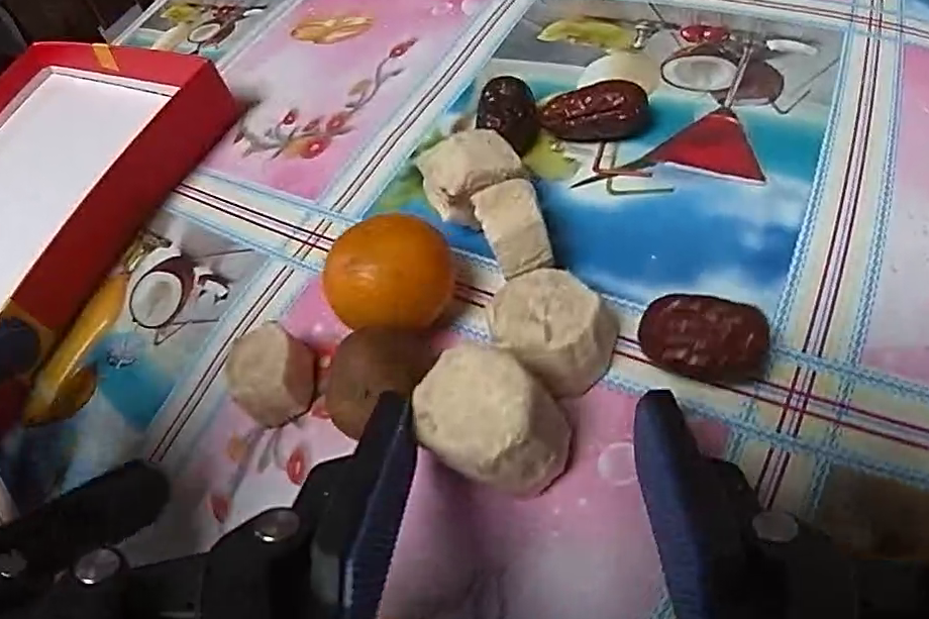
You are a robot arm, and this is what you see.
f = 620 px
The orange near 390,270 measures 3.1 centimetres across.
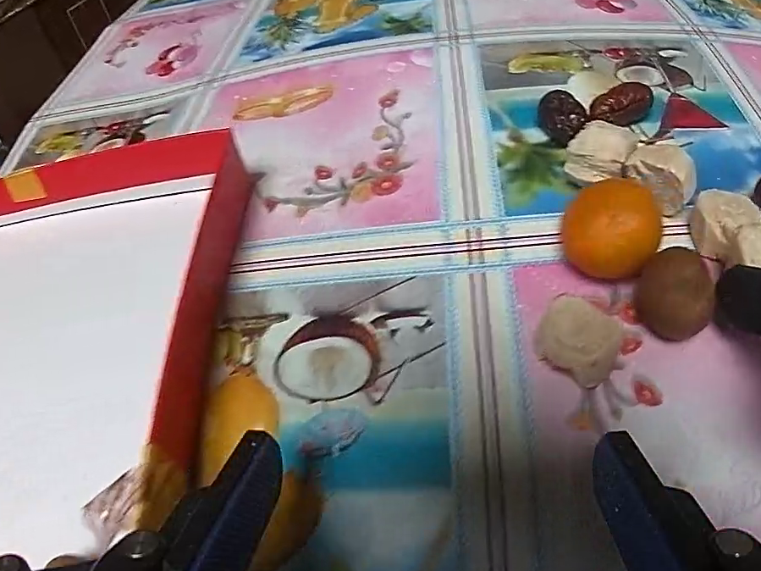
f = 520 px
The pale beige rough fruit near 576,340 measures 2.3 centimetres across.
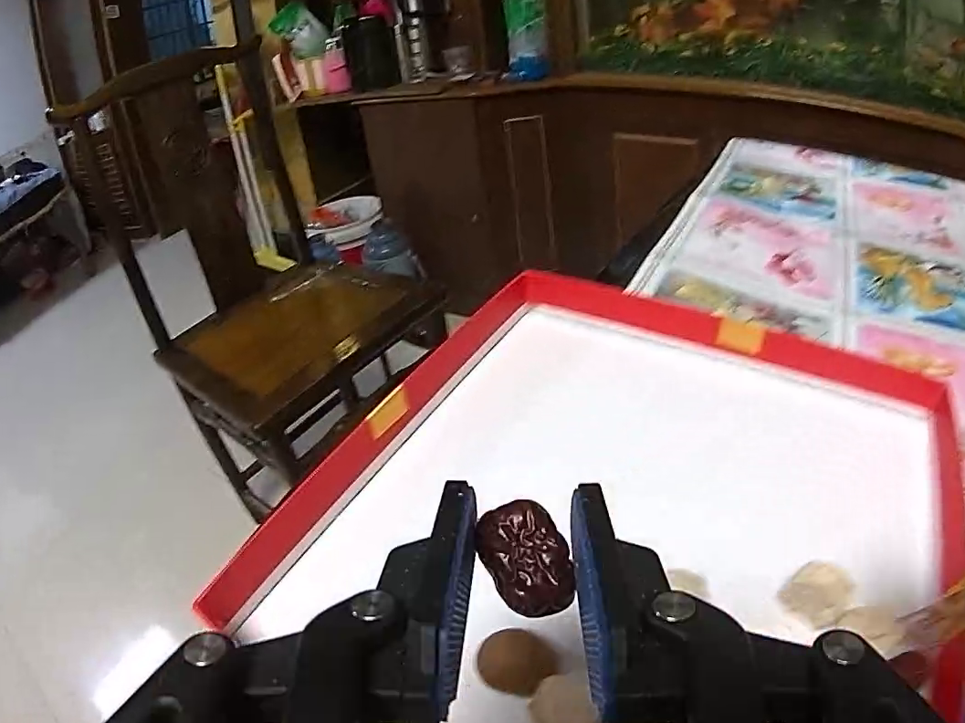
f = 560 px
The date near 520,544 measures 1.7 centimetres across.
